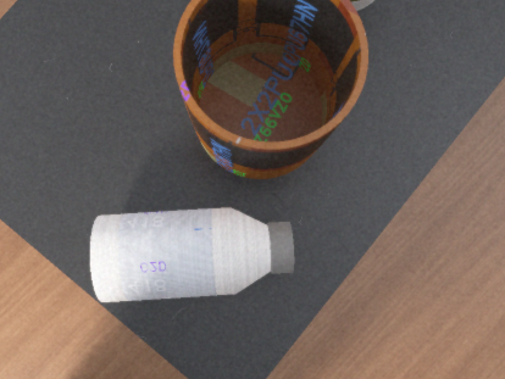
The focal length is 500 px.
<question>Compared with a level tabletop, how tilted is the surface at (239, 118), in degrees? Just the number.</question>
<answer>0</answer>
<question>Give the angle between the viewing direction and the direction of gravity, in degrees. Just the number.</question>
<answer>8</answer>
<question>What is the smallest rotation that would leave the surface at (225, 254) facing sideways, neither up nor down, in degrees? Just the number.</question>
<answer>86</answer>
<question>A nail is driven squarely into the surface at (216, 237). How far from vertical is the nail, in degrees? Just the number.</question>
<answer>18</answer>
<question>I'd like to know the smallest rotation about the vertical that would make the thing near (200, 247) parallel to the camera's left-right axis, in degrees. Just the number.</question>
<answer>4</answer>
